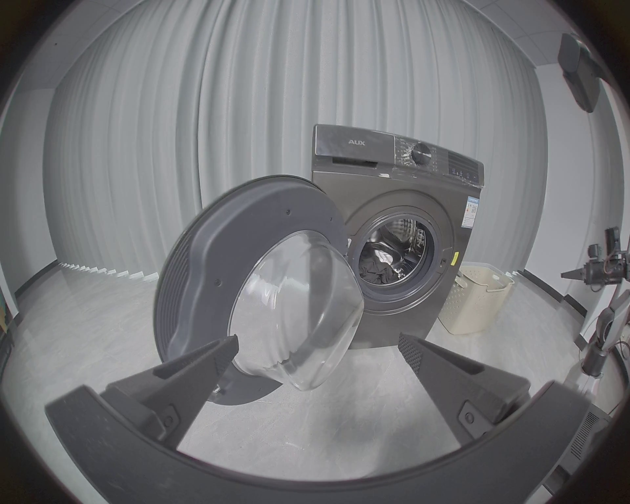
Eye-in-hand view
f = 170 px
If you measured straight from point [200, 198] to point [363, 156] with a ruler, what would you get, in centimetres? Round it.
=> Roughly 94 centimetres
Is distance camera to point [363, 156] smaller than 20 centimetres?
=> No
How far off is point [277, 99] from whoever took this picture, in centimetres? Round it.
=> Roughly 71 centimetres
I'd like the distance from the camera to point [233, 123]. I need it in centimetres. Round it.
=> Roughly 74 centimetres
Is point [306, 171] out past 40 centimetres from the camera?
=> Yes
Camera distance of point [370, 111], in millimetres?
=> Roughly 747 millimetres
